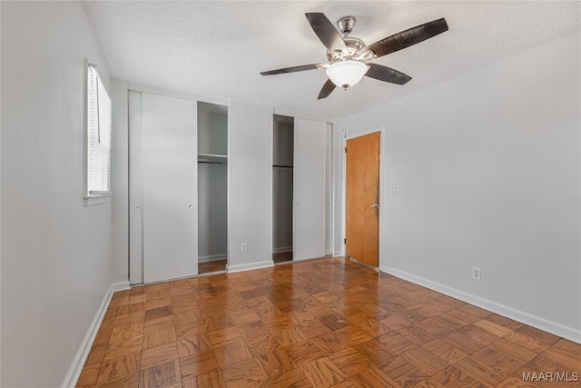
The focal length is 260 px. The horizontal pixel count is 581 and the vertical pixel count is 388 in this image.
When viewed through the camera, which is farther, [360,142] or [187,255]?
[360,142]

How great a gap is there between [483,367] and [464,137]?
2074 millimetres

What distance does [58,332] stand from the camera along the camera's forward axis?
1.31 m

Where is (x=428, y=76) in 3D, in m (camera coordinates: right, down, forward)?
(1.48, -1.25, 2.73)

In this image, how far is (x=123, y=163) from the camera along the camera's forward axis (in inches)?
116

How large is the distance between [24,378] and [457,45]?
331cm

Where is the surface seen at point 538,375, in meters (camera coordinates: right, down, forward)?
(1.56, 1.14, 1.61)

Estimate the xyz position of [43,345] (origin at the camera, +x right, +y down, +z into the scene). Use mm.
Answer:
(-1102, 675, 1137)

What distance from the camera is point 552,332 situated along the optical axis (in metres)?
2.05

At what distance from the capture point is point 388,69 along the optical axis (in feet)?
6.40

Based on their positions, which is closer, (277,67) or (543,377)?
(543,377)

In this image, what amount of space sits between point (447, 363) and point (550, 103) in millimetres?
2208

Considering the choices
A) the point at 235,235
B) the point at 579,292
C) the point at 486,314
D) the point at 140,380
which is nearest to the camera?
the point at 140,380

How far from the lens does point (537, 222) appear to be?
7.08 feet

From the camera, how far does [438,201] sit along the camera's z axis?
2.93m

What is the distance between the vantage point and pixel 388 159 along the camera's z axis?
3553mm

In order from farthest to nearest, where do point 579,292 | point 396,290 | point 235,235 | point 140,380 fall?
point 235,235 > point 396,290 > point 579,292 > point 140,380

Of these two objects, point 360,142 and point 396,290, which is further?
point 360,142

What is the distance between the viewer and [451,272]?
2783 mm

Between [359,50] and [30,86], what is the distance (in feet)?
6.11

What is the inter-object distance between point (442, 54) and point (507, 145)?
1.03 meters

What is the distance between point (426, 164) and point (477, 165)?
0.57 meters

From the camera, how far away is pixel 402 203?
3355 millimetres
